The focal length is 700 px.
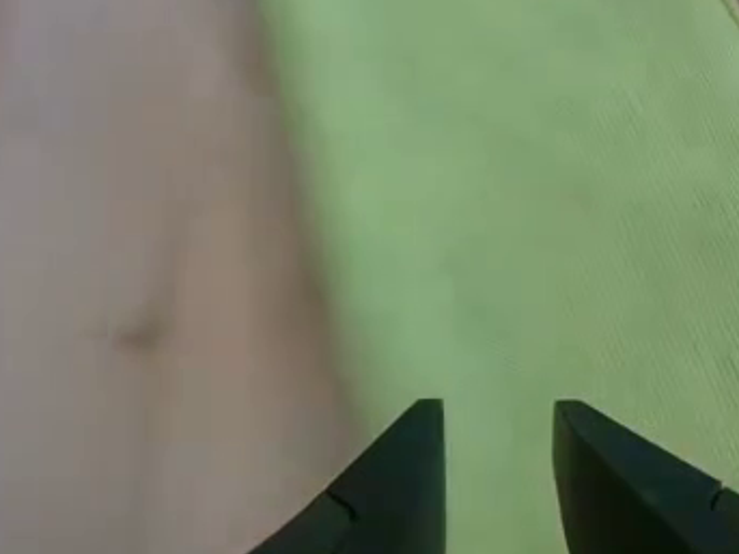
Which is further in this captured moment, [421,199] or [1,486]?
[421,199]

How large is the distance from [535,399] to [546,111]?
0.086 meters

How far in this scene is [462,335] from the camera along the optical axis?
0.172m

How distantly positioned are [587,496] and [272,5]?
166mm

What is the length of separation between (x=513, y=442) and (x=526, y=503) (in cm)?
1.4

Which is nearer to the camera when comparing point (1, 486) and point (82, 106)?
point (1, 486)

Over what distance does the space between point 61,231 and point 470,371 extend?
101mm

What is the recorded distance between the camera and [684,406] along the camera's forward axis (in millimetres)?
171

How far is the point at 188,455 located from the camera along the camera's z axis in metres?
0.154

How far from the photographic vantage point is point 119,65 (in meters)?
0.191

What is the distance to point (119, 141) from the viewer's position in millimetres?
182

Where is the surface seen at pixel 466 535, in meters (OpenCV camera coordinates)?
(0.022, 0.058, 0.153)

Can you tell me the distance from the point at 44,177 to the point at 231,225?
4.4 cm

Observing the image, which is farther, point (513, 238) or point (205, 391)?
point (513, 238)

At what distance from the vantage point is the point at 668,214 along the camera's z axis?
19.3cm

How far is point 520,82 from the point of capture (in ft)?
0.672

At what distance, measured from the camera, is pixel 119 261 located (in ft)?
0.557

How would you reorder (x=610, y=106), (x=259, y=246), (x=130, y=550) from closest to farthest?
(x=130, y=550) < (x=259, y=246) < (x=610, y=106)

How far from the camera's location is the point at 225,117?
188mm

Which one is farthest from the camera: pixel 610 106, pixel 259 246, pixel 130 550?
pixel 610 106

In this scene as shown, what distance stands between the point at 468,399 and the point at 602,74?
0.111 metres

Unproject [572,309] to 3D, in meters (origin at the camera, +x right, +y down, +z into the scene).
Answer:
(0.053, 0.008, 0.178)

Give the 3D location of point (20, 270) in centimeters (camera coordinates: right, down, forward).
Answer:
(-7.7, -0.1, 16.7)
